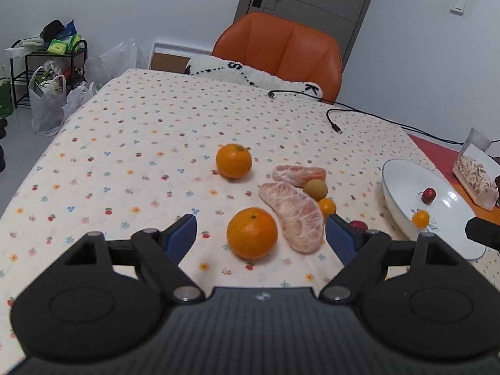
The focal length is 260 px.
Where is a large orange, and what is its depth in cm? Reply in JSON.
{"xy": [252, 234], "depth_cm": 18.7}
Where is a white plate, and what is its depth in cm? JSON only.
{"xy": [405, 179], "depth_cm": 36.1}
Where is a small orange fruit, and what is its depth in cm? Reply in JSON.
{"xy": [327, 206], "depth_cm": 25.6}
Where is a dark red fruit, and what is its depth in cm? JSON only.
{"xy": [428, 195], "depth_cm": 33.2}
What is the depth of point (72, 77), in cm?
126.0
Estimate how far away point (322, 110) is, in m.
0.561
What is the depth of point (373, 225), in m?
0.280
